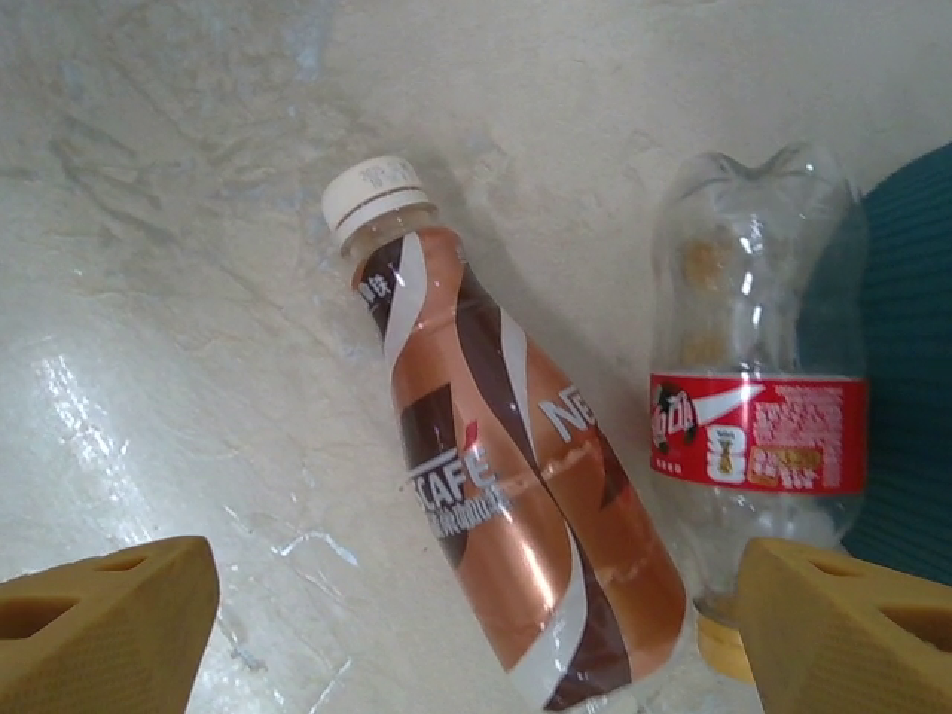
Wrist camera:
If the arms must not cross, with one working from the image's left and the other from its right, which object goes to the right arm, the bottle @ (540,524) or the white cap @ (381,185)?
the bottle
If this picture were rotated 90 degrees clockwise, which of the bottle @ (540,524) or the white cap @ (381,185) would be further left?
the bottle
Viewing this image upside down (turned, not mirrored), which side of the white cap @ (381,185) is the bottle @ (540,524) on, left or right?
left
